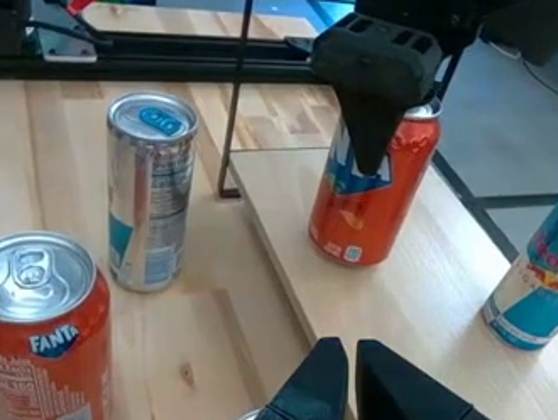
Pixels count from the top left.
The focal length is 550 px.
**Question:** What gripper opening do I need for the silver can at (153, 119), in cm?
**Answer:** About 4.9 centimetres

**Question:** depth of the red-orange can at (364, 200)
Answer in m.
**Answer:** About 0.369 metres

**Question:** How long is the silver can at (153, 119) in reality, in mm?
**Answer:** About 137 millimetres

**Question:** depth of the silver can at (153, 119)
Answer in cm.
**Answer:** About 32.6 centimetres

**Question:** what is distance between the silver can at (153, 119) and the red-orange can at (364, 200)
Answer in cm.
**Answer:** About 14.3 centimetres

